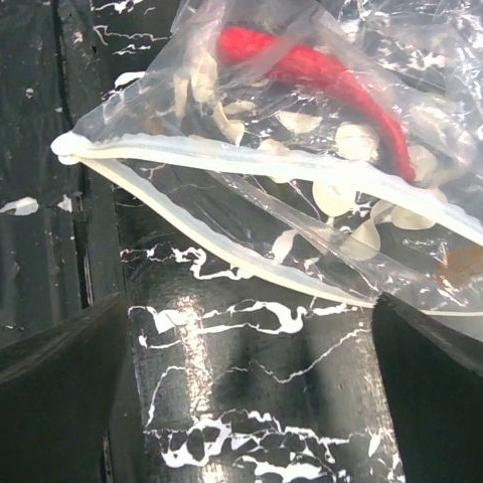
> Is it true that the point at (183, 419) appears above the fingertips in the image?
No.
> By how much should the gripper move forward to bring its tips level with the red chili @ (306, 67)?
0.195 m.
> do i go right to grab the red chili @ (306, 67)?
Yes.
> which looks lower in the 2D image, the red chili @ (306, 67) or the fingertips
The fingertips.
